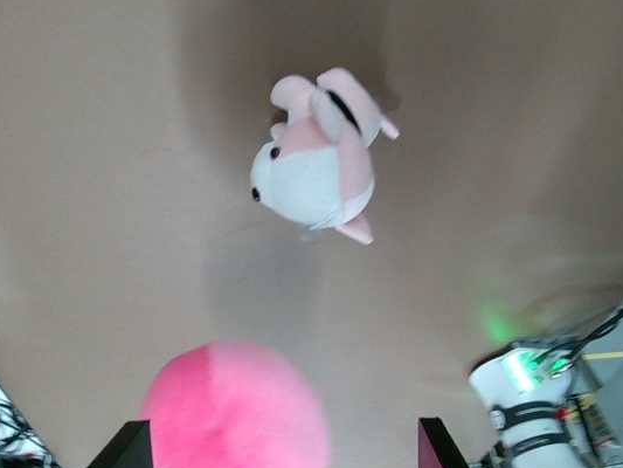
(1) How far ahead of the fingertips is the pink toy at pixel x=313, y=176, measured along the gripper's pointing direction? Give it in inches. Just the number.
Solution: 9.4
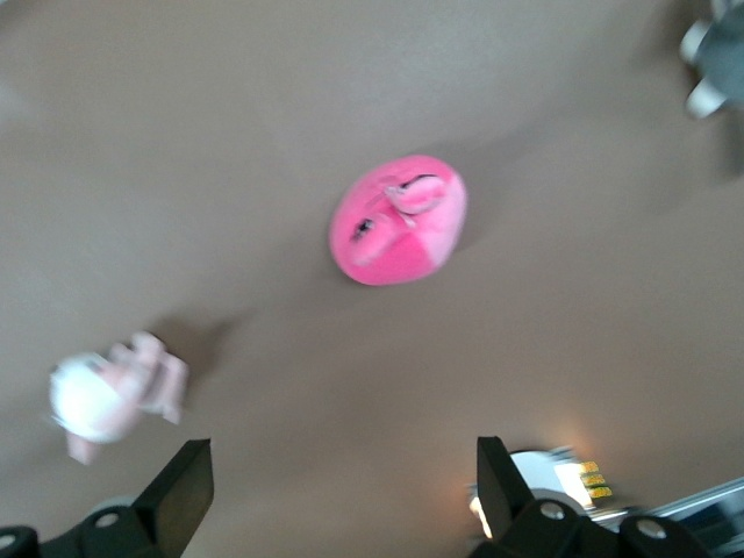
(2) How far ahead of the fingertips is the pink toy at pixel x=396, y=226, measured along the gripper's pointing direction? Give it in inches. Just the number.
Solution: 16.7
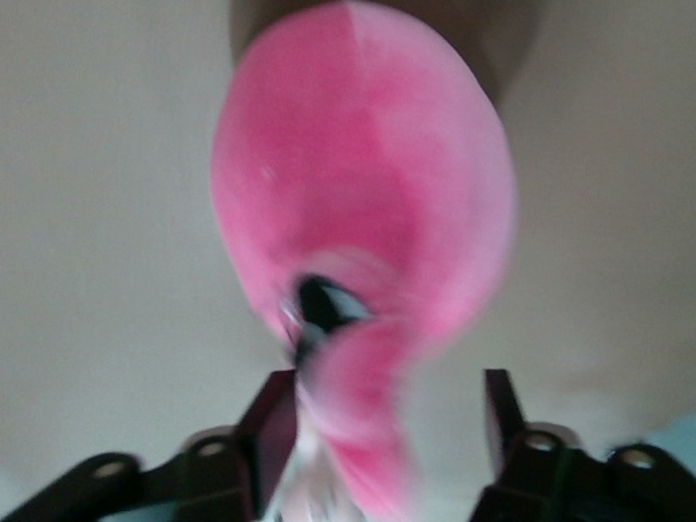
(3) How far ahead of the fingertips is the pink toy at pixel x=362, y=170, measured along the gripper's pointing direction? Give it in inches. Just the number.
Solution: 1.7
